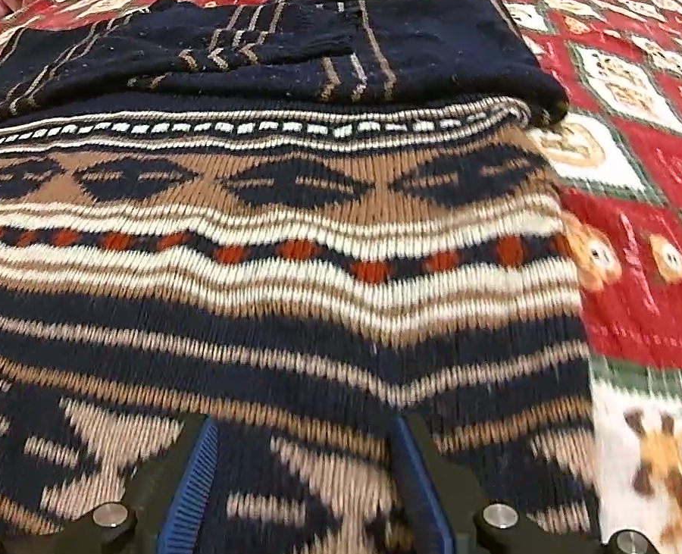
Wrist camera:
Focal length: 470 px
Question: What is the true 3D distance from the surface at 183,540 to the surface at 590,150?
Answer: My estimate is 261 mm.

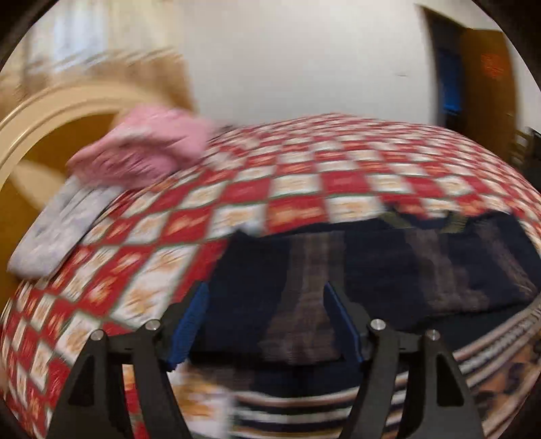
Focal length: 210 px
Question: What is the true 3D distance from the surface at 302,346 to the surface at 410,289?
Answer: My estimate is 122 mm.

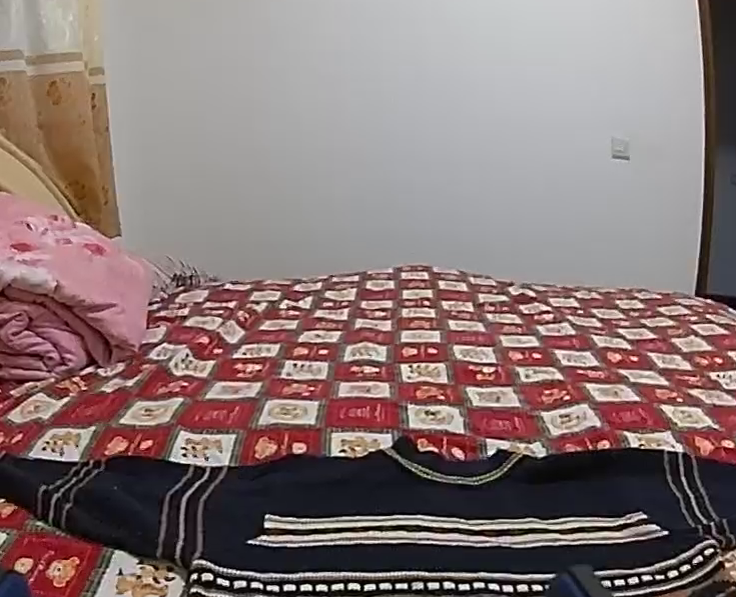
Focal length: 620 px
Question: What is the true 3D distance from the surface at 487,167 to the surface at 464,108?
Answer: My estimate is 258 mm.

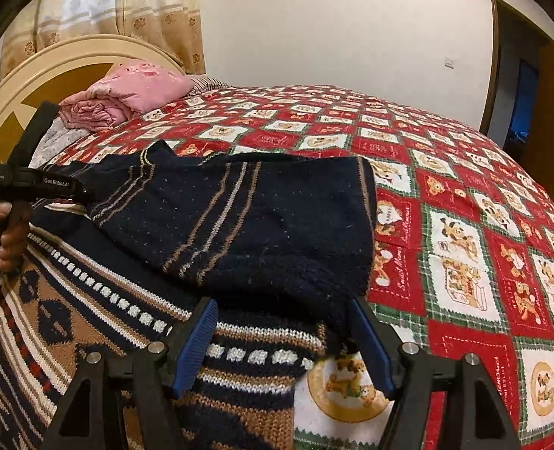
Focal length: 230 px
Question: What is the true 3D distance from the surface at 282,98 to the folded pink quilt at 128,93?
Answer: My estimate is 594 mm.

